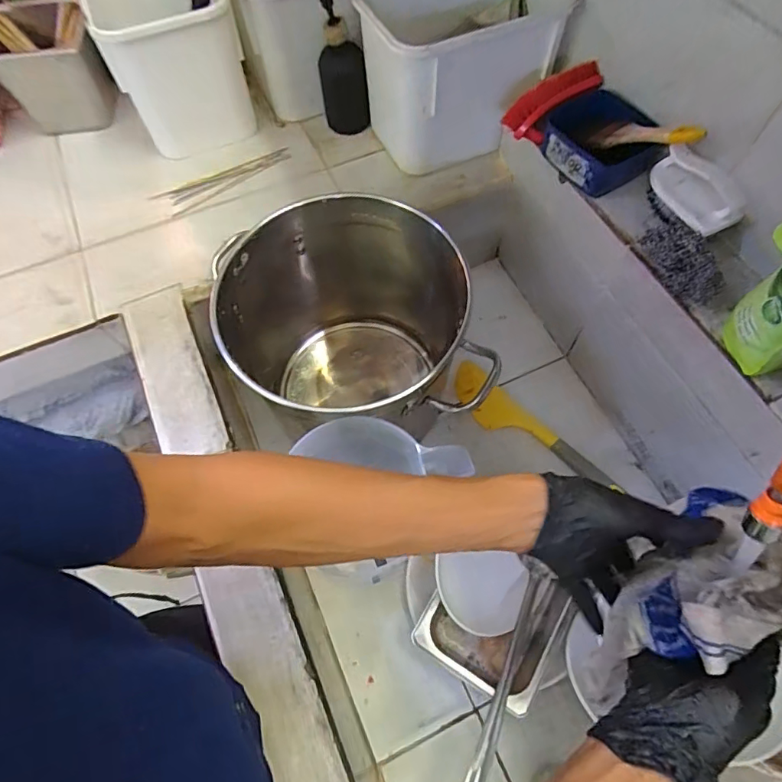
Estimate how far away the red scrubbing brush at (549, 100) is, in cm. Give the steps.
Edge pixels: (514, 137), (594, 60)
Actual size across the line of sight ≈ 15.4 cm
Size in the image = √((594 - 514)² + (137 - 60)²) = 111 px
Focal length ≈ 510 px
Depth = focal length · actual size / size in the image = 510 · 15.4 / 111 = 70.8 cm
